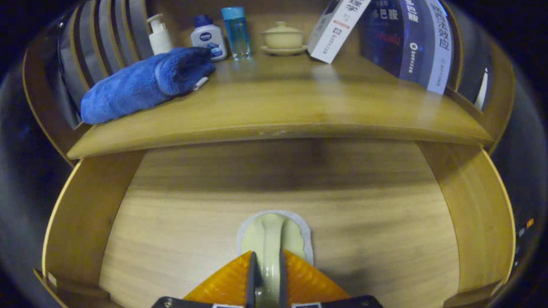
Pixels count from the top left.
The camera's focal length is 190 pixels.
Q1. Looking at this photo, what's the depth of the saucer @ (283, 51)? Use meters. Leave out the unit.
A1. 0.30

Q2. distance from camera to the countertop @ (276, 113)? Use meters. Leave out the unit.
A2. 0.14

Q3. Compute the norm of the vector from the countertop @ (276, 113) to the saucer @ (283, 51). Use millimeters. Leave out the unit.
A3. 235

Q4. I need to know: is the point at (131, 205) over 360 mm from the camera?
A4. no

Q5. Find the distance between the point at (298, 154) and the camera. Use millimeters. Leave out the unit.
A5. 277

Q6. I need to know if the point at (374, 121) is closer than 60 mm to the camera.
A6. no

